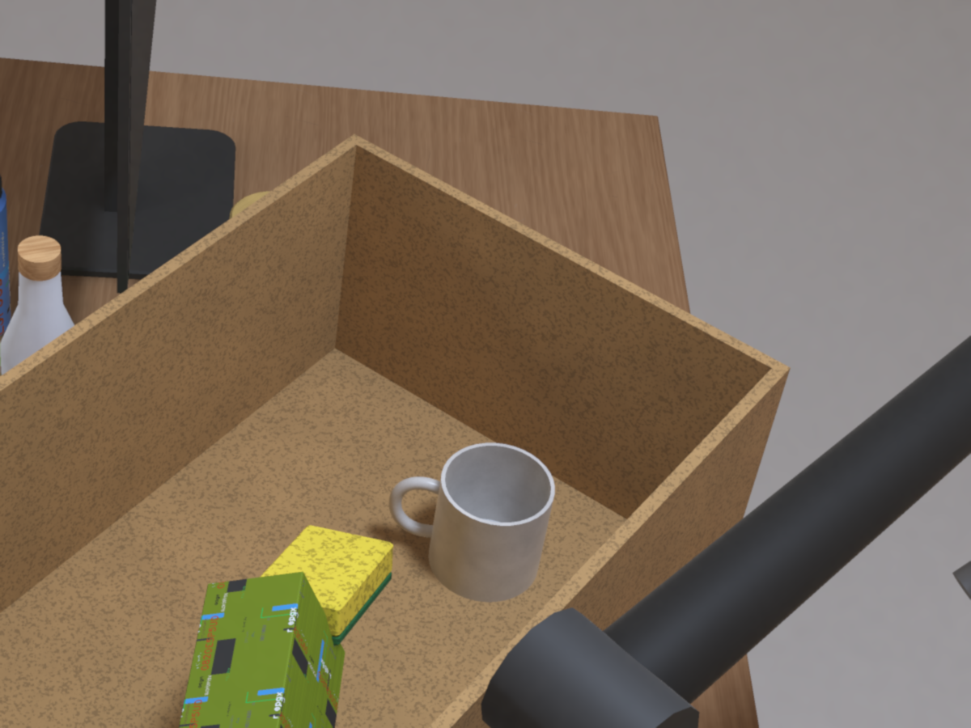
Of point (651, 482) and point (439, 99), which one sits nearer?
point (651, 482)

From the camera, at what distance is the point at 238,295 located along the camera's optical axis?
5.019ft

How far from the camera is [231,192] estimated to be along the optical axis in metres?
1.848

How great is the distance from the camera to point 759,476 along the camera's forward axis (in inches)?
119.50

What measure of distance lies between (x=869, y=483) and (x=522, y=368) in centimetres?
57.1

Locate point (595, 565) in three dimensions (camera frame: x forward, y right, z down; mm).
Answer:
(1273, 71, 129)

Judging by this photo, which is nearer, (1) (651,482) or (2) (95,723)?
(2) (95,723)

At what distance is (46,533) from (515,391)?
39.1cm

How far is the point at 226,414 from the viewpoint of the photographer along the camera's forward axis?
63.27 inches

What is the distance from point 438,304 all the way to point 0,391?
412mm

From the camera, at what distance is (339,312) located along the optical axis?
5.545ft

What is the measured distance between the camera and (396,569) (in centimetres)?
153.9

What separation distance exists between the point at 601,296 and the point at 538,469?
0.465 ft

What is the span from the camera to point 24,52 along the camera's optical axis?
3604 mm

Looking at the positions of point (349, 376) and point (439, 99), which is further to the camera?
point (439, 99)

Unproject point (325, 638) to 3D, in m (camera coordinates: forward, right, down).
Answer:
(1.241, -0.099, 0.171)

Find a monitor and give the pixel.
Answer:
(168, 170)

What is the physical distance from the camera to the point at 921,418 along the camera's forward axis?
43.45 inches
